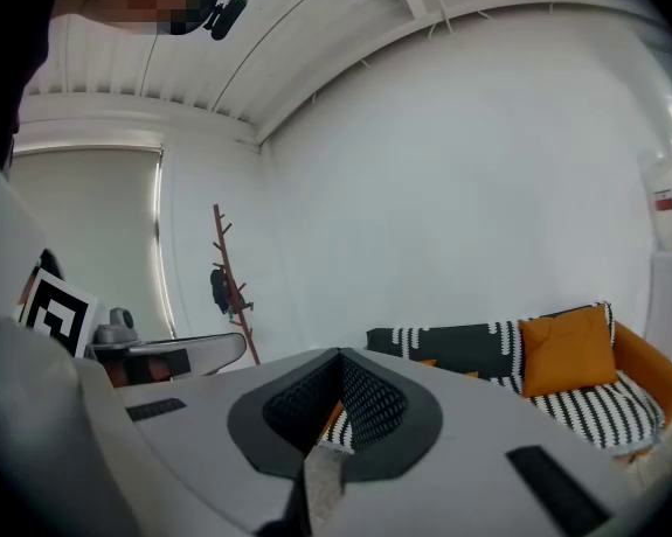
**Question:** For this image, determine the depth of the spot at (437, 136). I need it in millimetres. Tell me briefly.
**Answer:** 747 mm from the camera.

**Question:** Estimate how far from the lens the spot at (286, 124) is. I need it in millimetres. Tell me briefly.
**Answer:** I'd say 1552 mm.

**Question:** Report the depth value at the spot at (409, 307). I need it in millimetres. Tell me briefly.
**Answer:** Roughly 971 mm from the viewpoint.

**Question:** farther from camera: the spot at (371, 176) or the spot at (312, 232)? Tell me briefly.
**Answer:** The spot at (312, 232) is further away.

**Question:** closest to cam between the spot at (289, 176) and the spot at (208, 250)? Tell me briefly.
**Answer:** The spot at (208, 250) is closer to the camera.

